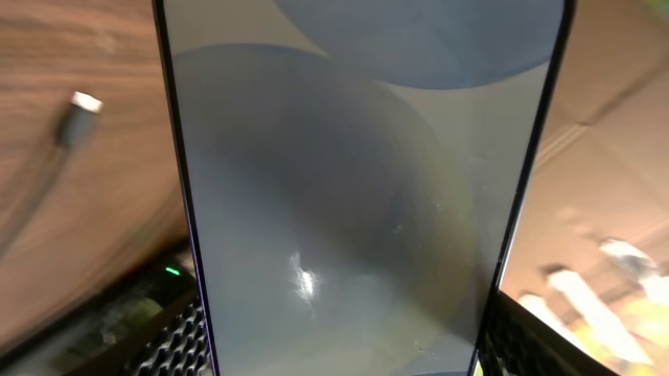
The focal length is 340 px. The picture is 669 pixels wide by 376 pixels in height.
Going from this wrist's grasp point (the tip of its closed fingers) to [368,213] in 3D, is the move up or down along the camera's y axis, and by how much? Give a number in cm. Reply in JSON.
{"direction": "up", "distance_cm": 2.8}

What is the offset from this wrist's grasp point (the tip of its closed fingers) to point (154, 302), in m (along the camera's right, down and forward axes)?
(-0.251, 0.125, 0.374)

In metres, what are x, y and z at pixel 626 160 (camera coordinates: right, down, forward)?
(0.660, -0.064, 0.762)

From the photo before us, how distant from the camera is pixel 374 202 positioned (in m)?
0.08

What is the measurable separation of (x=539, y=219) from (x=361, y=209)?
946 millimetres

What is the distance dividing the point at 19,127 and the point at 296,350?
0.566 ft

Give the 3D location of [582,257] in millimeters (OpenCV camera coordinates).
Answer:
(636, 177, 865)

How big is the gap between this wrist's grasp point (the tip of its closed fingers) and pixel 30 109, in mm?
171

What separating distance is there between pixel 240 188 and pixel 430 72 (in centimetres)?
4.6

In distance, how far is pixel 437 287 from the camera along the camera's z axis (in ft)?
0.27

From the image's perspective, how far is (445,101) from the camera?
0.225ft

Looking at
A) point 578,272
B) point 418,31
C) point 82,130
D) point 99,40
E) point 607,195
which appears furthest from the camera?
point 578,272

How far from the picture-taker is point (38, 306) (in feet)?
1.04

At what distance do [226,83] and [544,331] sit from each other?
8.0 centimetres

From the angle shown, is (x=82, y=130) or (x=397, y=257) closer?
(x=397, y=257)

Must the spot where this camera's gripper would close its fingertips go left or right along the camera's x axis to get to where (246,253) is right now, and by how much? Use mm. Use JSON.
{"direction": "left", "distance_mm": 20}

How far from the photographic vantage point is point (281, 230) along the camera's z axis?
7.9 centimetres

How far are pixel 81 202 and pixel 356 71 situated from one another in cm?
26.5

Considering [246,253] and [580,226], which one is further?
[580,226]

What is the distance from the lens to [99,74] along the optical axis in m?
0.17

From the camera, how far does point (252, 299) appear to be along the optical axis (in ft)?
0.28

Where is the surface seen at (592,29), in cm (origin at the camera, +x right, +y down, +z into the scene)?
(53.3, -33.0, 69.8)

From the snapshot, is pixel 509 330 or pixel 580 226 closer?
pixel 509 330

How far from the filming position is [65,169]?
20.8 cm

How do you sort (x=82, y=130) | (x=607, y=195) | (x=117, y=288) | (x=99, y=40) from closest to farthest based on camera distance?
(x=99, y=40) → (x=82, y=130) → (x=117, y=288) → (x=607, y=195)

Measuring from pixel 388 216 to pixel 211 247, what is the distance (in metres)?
0.04

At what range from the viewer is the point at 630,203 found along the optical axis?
79.0 cm
